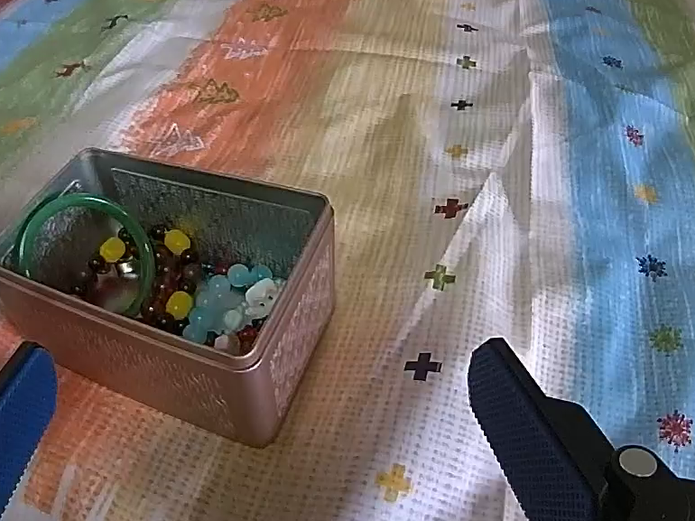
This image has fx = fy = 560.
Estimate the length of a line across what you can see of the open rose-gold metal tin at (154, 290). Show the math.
Real span ≈ 11.2 cm
Opposite edges: (112, 391), (205, 171)
Span in pixels = √((205 - 112)² + (391 - 171)²) = 239 px
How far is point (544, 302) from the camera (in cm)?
26.3
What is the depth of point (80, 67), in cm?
46.5
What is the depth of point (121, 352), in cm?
21.2
